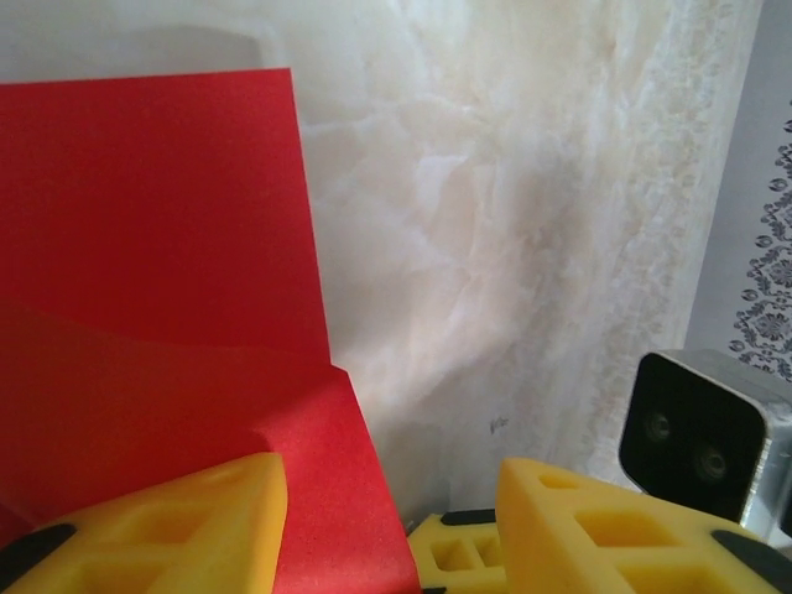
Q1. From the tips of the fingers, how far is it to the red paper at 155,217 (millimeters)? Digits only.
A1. 62

